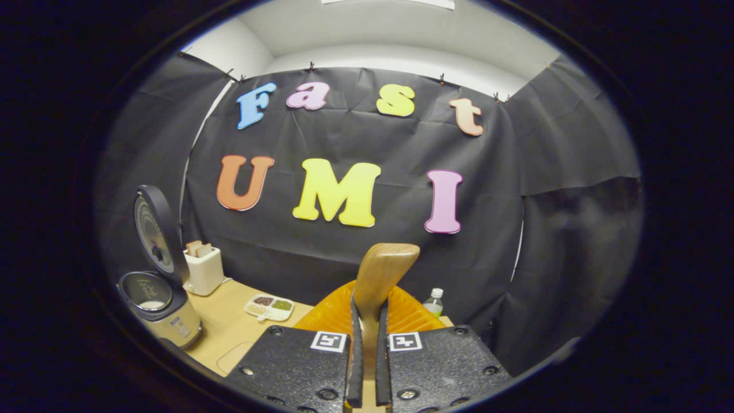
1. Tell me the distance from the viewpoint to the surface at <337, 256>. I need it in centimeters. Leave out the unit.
73.3
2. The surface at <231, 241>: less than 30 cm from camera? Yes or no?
No.
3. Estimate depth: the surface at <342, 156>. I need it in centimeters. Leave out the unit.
80.3
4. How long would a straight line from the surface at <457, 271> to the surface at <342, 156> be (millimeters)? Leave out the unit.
784
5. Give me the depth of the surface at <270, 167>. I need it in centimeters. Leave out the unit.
74.6
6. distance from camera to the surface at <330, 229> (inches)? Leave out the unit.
29.7
